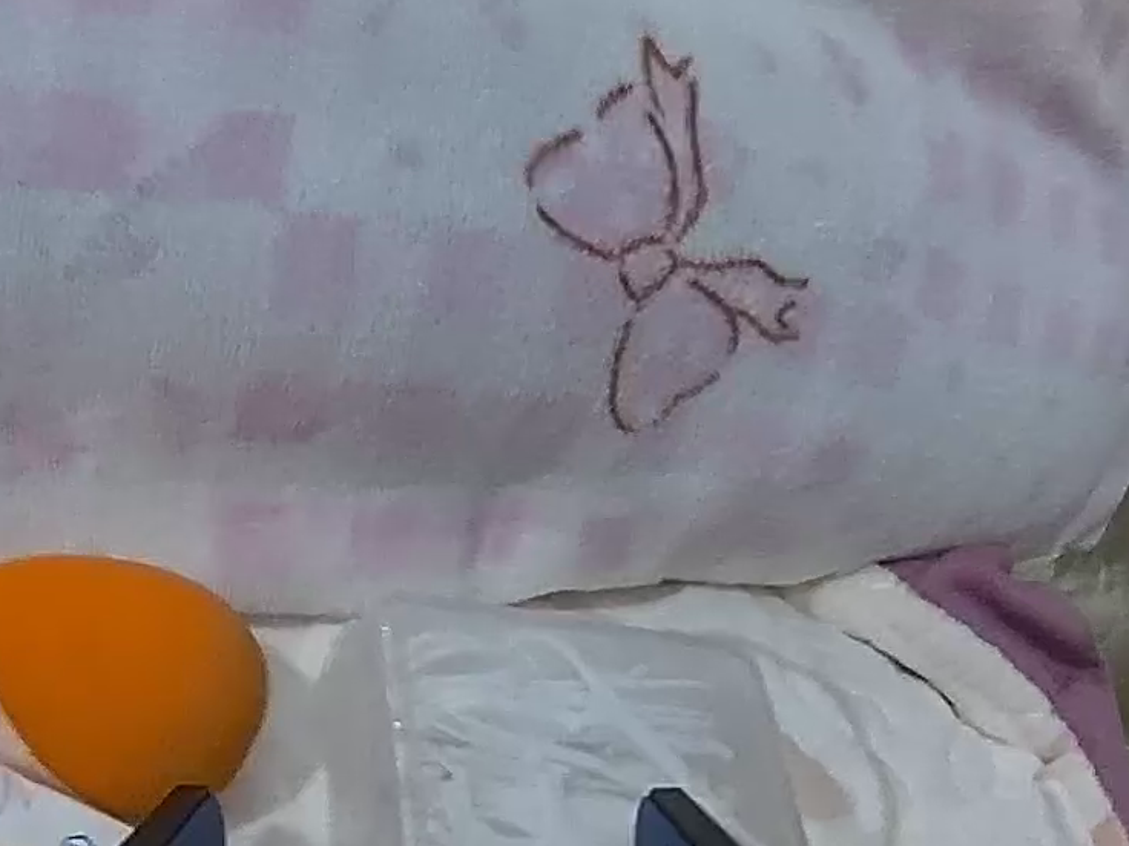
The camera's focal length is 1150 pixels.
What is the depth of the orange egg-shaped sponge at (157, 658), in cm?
18.9
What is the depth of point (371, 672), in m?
0.22
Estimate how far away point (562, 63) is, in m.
0.20
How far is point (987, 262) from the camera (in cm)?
25.7
